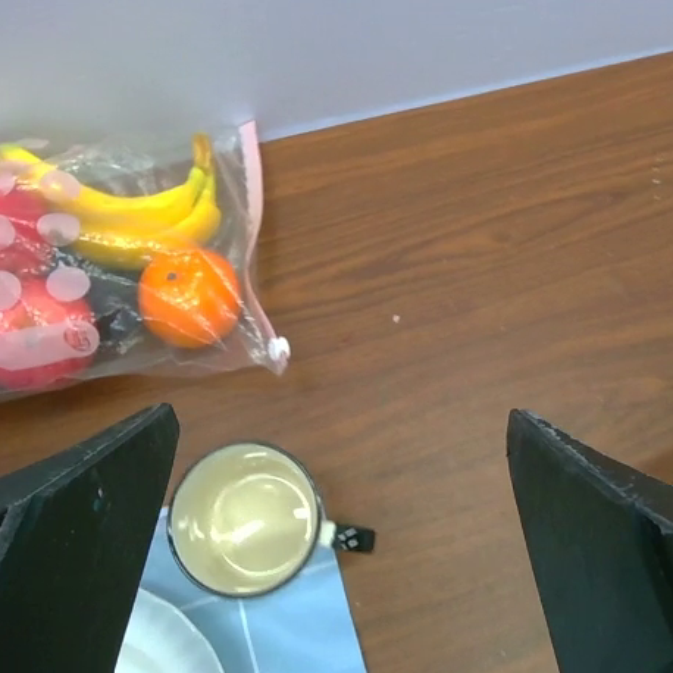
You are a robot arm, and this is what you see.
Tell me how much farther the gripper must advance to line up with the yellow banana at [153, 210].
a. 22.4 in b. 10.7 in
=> b. 10.7 in
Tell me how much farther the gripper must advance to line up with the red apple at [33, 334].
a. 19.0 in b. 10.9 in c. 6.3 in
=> c. 6.3 in
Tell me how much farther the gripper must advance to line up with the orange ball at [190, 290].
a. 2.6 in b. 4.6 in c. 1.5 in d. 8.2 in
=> d. 8.2 in
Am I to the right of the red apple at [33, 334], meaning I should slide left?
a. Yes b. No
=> a. Yes
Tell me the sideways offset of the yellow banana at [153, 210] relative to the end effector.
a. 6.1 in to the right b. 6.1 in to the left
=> b. 6.1 in to the left
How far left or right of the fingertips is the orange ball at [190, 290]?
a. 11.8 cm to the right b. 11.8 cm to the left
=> b. 11.8 cm to the left
